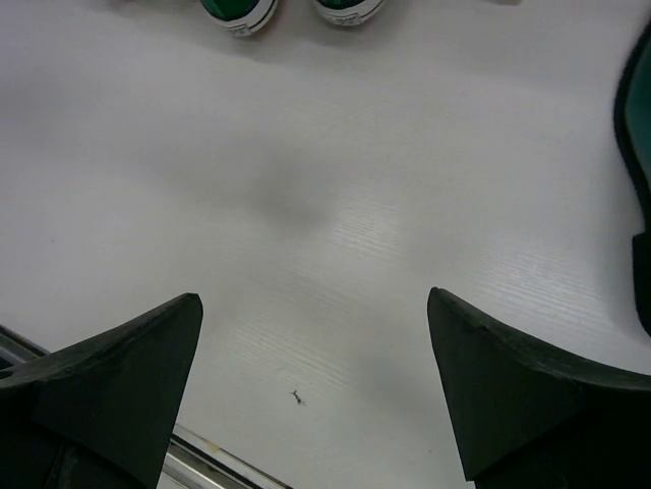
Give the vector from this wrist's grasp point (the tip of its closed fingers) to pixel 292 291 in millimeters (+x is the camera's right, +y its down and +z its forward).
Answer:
(-26, 20, 205)

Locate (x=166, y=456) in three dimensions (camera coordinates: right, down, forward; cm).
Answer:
(-15.0, 19.5, 37.0)

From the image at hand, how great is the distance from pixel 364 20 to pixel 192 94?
182 millimetres

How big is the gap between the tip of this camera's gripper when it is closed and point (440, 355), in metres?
0.049

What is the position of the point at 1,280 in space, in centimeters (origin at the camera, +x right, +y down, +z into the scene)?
(-36.1, 3.7, 44.0)

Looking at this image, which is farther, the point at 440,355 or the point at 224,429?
the point at 224,429

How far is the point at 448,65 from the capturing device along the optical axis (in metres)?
0.342

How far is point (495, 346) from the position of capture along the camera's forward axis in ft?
0.291

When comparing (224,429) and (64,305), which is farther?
(64,305)

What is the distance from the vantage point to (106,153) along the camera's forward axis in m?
0.422

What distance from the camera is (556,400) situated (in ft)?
0.213

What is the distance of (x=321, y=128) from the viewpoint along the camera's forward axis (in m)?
0.364

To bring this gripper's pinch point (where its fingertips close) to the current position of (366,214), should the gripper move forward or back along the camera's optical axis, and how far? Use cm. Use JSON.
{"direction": "forward", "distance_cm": 19.6}

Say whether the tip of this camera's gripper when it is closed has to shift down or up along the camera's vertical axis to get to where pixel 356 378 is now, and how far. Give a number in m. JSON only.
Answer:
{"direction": "down", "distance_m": 0.089}

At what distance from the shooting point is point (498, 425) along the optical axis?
8.7 centimetres

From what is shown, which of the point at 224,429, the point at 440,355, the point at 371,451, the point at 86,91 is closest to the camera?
the point at 440,355

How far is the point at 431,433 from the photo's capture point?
31.3 cm

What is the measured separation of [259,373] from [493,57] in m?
0.335

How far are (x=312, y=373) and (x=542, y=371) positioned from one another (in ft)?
0.940

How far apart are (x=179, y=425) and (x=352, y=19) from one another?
39.0 centimetres

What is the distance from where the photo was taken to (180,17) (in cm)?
41.8

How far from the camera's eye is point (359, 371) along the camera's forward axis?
332 mm

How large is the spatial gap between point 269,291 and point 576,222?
10.03 inches

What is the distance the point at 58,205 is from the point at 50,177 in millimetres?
35

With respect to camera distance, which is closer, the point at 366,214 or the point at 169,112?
the point at 366,214

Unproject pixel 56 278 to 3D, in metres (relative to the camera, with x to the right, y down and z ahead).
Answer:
(-0.287, 0.033, 0.421)

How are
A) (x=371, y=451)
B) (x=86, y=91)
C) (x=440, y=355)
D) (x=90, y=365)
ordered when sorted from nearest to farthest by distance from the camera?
(x=90, y=365) < (x=440, y=355) < (x=371, y=451) < (x=86, y=91)
